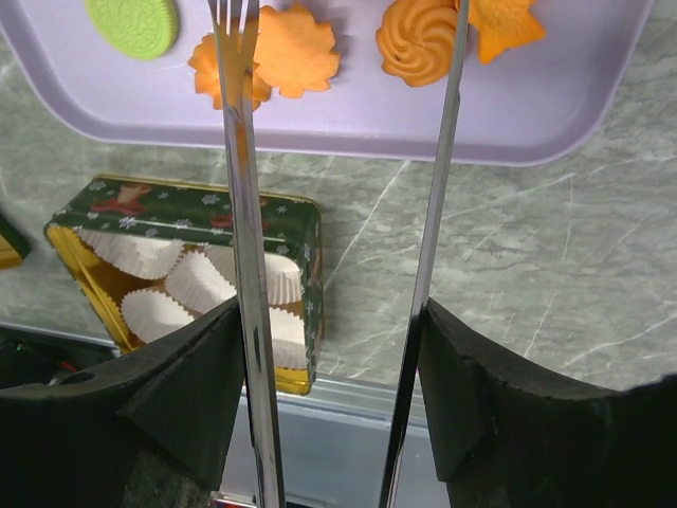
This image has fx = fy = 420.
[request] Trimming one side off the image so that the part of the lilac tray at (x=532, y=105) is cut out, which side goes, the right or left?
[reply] right
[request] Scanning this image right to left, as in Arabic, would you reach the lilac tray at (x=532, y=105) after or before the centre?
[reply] before
